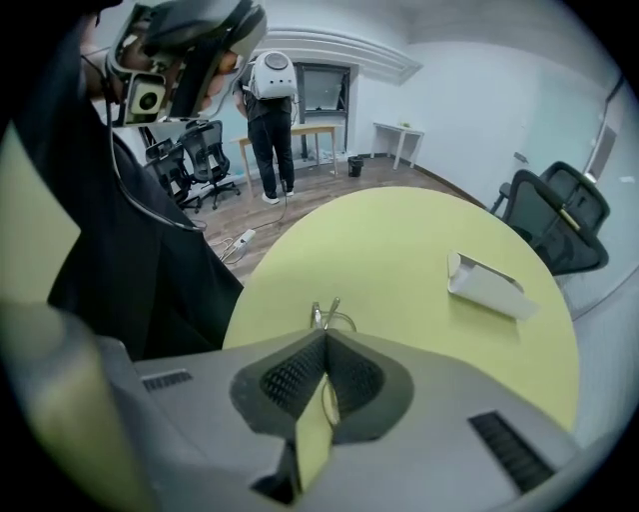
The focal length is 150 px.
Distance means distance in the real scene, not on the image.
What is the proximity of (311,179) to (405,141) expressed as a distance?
2168 millimetres

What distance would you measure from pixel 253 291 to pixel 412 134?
3500 mm

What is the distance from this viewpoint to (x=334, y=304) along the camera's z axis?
194 millimetres

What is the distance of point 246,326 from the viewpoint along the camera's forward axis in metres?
0.174

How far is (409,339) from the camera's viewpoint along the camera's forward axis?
0.516 feet

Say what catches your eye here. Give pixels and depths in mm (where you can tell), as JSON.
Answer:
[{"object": "thin wire-framed glasses", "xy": [327, 313]}, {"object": "round yellow-green tabletop", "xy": [400, 240], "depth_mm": 263}, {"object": "white open case", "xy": [488, 283]}]

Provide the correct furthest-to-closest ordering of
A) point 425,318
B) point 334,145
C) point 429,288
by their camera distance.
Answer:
point 334,145, point 429,288, point 425,318

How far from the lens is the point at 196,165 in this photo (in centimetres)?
133.8

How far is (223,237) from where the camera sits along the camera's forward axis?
1309 mm

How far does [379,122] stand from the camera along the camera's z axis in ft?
7.424

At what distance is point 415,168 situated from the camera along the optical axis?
97.50 inches

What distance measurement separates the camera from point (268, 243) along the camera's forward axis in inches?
49.56

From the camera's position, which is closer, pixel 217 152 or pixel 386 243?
pixel 386 243

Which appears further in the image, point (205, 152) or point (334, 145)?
point (334, 145)

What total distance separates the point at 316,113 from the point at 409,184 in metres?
2.037

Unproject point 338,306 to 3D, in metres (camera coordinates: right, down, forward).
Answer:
(0.020, 0.071, 0.192)

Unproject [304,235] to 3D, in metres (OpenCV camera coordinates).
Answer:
(-0.038, -0.033, 0.279)

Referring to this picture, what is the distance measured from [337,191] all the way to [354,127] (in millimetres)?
1647
